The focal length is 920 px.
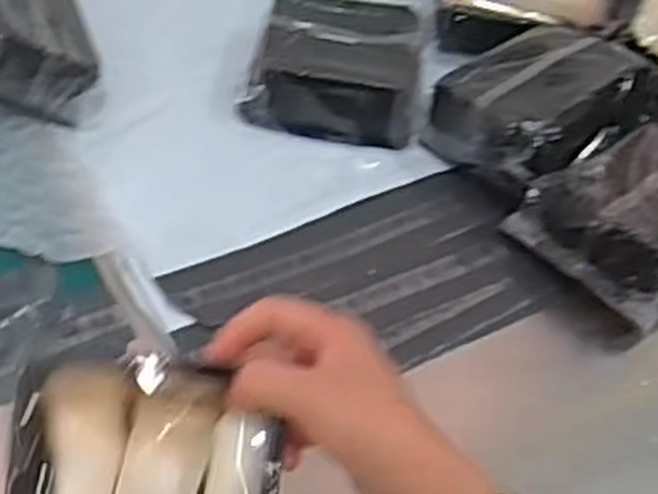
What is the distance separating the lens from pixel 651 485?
643 millimetres

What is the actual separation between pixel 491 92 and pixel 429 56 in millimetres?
126

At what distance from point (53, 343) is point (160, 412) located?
160 millimetres

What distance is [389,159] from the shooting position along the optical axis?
0.750 meters

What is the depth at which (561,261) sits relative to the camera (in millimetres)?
680

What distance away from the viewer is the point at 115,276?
0.633 meters

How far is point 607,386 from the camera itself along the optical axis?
2.228ft

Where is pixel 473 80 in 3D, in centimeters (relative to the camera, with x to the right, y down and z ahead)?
(10.3, -12.3, 72.9)

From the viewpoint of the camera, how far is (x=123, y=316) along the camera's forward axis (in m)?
0.615

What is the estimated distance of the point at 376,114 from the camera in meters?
0.734

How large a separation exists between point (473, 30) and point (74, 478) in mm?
518

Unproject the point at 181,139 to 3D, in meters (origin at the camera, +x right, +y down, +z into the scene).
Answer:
(-0.119, -0.085, 0.730)

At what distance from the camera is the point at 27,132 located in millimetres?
684

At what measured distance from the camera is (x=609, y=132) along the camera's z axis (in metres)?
0.733

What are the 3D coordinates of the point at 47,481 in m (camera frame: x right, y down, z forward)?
(-0.148, 0.123, 0.458)
